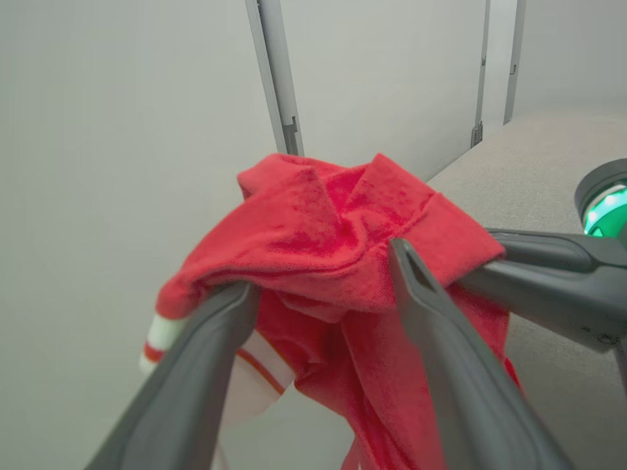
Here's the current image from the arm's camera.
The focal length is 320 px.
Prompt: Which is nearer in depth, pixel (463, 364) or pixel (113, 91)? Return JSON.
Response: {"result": "pixel (463, 364)"}

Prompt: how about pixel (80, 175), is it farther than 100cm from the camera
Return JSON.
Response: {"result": false}

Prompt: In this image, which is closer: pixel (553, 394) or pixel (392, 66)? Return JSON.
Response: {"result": "pixel (553, 394)"}

